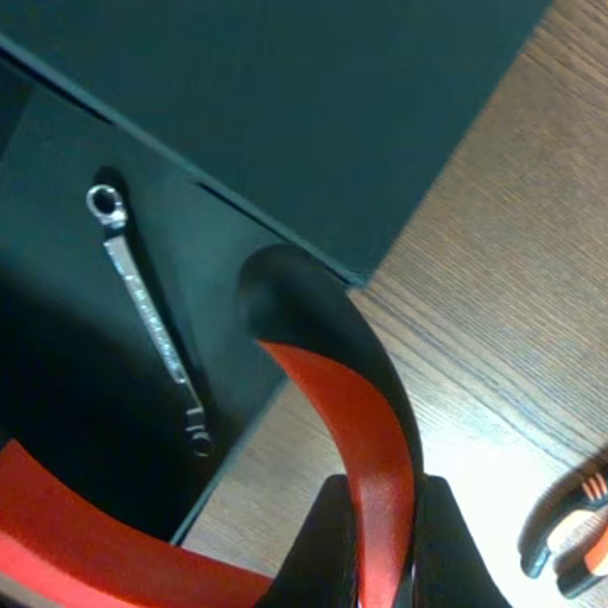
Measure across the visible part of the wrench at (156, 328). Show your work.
Actual size ≈ 16.8 cm
Edge pixels: (98, 185), (207, 452)
Apparent size = √((207 - 98)² + (452 - 185)²) = 288 px
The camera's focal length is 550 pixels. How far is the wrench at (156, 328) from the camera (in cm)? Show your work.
Distance = focal length · actual size / apparent size = 550 · 16.8 / 288 = 32.1 cm
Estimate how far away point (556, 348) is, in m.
0.315
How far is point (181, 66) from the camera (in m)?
0.219
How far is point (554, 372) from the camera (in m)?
0.319
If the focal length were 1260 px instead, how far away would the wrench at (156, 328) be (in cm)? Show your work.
Distance = focal length · actual size / apparent size = 1260 · 16.8 / 288 = 73.5 cm
